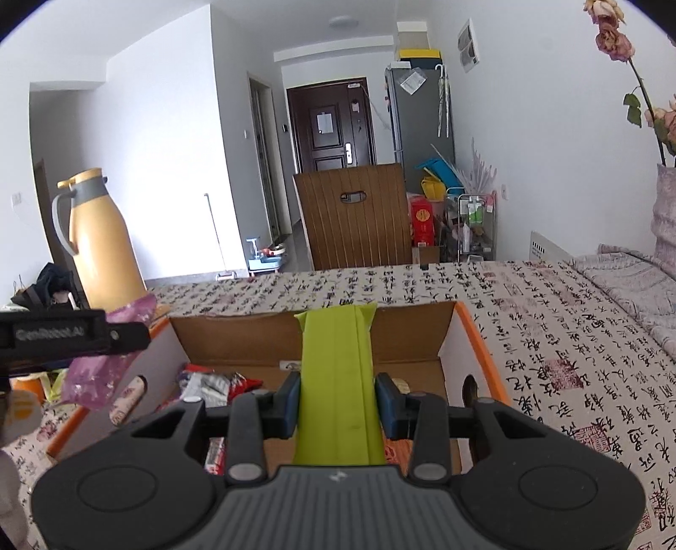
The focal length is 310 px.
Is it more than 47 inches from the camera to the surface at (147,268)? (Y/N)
Y
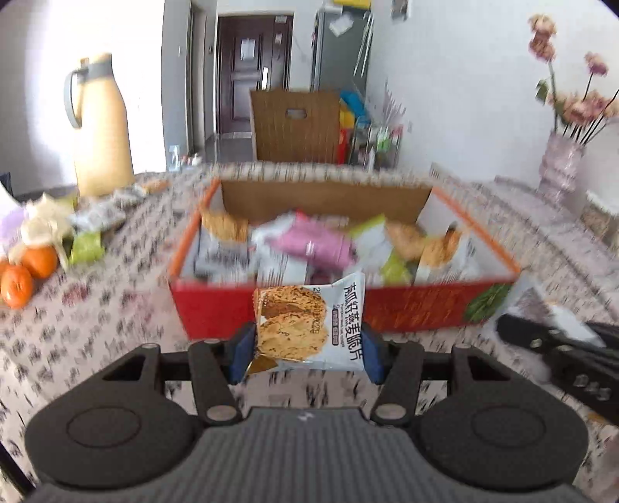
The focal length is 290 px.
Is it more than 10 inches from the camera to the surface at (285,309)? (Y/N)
N
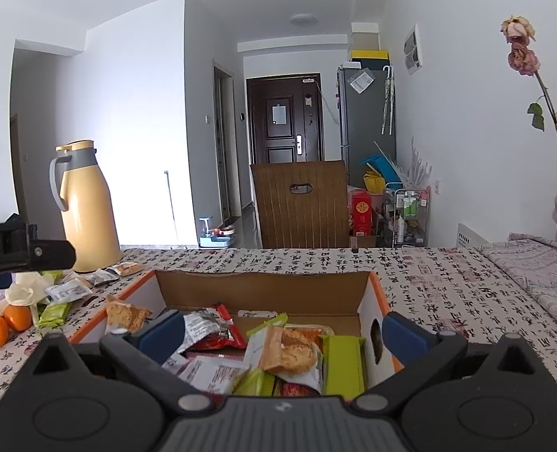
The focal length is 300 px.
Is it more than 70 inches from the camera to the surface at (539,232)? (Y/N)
N
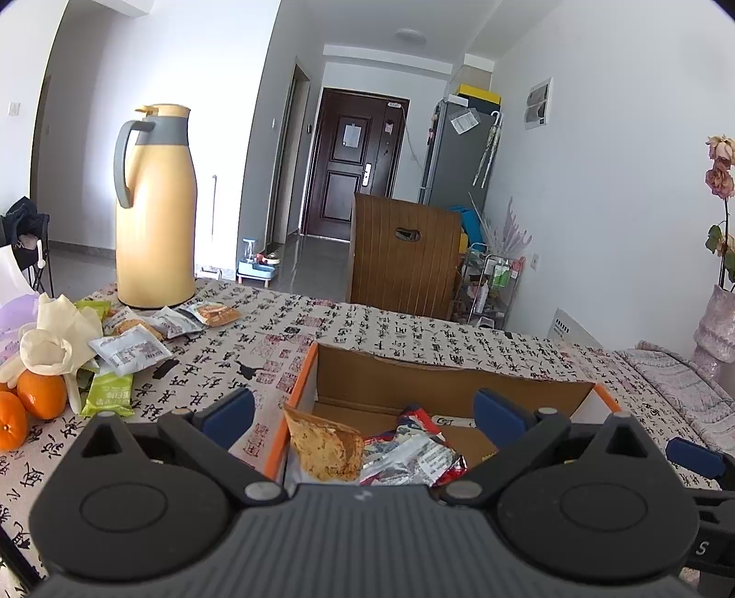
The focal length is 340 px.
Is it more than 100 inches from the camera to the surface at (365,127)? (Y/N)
Y
